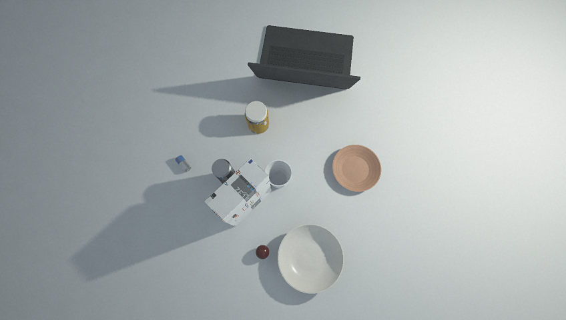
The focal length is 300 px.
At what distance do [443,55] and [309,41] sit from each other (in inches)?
18.97

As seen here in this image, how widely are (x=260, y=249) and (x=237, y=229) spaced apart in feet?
0.331

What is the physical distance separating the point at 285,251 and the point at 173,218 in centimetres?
35.3

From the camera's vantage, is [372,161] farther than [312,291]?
Yes

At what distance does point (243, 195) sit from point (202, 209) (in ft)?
0.853

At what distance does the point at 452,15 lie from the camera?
1121 mm

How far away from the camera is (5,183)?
0.940 m

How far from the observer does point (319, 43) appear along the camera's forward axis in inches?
42.21

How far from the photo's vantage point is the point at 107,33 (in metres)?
1.097

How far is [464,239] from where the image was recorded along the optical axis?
2.937 feet

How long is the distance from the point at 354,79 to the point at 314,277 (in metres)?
0.574

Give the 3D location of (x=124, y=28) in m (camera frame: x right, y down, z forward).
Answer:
(-0.582, -0.484, 1.103)

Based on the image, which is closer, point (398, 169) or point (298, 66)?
point (398, 169)

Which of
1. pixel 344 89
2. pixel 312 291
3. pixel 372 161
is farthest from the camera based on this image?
pixel 344 89

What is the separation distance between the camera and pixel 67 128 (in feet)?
3.254

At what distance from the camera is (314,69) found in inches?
41.00

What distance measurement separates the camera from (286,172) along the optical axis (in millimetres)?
924

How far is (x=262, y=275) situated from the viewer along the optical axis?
0.866 m

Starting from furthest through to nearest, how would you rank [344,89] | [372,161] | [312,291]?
1. [344,89]
2. [372,161]
3. [312,291]

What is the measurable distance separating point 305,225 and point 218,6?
870mm

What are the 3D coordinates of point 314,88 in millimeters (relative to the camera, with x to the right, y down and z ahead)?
(109, -247, 1035)

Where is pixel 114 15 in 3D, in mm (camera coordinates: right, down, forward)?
(-628, -541, 1119)
